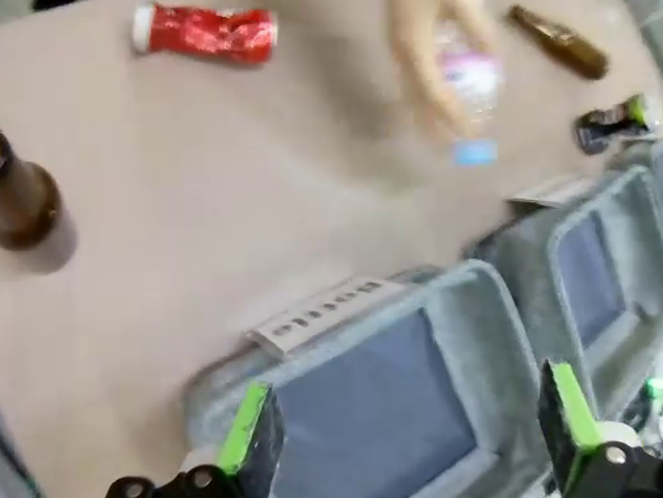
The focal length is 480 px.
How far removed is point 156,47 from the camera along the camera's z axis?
0.374 metres

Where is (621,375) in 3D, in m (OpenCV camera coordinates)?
(0.342, 0.147, 0.474)

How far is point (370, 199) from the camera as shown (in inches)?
17.93

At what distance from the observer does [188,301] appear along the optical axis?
37.1 centimetres

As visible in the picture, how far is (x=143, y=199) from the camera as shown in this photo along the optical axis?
0.370 meters

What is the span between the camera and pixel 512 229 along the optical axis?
457mm

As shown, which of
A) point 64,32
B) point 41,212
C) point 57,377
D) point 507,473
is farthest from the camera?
point 507,473

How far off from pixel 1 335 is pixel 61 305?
0.057 metres

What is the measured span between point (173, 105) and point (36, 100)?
12.6cm

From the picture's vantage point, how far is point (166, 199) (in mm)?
378

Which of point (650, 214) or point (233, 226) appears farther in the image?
point (650, 214)

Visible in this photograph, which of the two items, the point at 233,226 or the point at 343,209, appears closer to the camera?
the point at 233,226

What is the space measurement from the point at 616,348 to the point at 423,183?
1.134ft

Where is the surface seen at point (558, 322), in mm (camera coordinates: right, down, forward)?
(209, 67, 401)

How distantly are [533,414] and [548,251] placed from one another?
0.161m

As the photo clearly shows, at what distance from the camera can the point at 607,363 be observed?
519 mm

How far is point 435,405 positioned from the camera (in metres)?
0.438

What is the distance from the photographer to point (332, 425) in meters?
0.394

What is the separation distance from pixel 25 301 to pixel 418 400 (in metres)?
0.357

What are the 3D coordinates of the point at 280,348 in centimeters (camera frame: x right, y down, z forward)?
(-3.6, 7.0, 33.0)

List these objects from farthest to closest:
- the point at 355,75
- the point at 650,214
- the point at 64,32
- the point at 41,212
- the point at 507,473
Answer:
1. the point at 650,214
2. the point at 355,75
3. the point at 507,473
4. the point at 64,32
5. the point at 41,212

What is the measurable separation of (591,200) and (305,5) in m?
0.362
